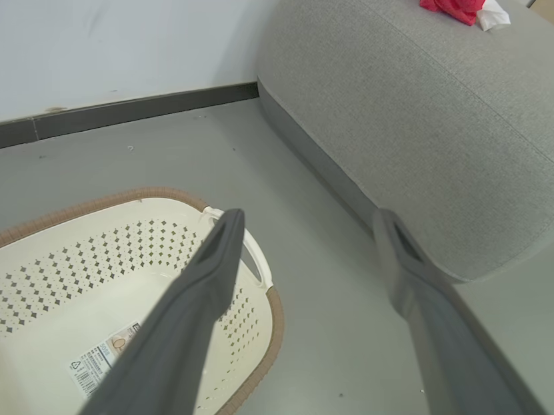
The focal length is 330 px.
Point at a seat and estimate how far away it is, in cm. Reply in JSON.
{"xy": [436, 115], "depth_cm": 42.0}
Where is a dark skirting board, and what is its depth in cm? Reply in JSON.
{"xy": [89, 118], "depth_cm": 52.8}
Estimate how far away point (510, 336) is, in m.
0.617
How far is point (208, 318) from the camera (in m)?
0.076
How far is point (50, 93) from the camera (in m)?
0.458
